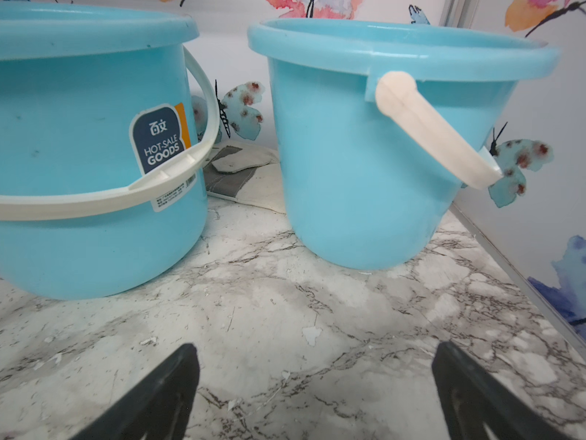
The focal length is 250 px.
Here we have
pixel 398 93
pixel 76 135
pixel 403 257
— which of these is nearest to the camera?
pixel 398 93

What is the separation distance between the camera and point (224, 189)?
33.5 cm

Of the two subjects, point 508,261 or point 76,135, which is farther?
point 508,261

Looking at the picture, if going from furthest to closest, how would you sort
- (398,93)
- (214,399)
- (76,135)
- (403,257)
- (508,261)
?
(508,261) → (403,257) → (214,399) → (76,135) → (398,93)

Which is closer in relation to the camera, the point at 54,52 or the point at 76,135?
the point at 54,52

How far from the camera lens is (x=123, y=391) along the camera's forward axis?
0.562ft

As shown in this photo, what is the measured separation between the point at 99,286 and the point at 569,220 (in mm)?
445

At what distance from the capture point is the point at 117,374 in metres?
0.179

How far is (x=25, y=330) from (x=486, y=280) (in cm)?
39.8

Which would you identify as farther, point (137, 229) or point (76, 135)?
point (137, 229)

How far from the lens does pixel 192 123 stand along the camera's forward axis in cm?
20.7

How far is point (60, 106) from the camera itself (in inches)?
5.02

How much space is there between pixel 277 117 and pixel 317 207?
7.0cm

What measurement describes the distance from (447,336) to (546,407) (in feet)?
0.219

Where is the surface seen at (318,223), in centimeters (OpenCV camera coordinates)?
(2.3, 0.3, 20.8)

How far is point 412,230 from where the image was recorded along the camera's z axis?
7.58 inches

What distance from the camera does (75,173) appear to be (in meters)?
0.145

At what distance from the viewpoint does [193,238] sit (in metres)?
0.243

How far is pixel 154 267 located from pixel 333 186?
0.164 meters

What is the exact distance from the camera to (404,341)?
0.625ft

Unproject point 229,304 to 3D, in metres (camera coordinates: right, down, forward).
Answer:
(-0.054, 0.068, 0.218)

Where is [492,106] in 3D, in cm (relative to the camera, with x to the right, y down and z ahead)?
(11.2, -5.9, 12.9)

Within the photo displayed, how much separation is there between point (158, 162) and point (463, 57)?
0.611 feet
